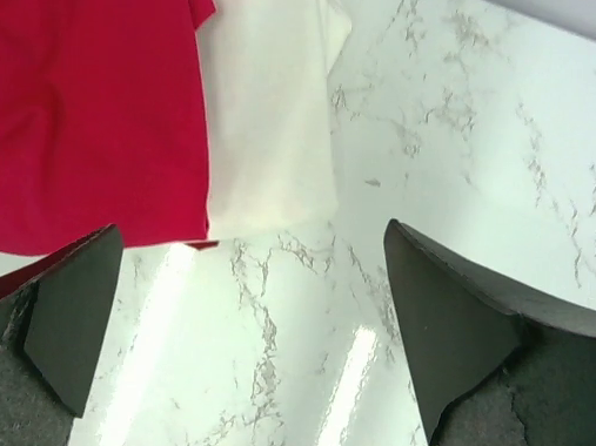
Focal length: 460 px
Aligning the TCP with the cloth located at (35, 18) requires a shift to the left.
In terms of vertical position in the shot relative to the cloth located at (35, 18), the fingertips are further down.
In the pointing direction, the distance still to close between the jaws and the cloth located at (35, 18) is 14 centimetres.
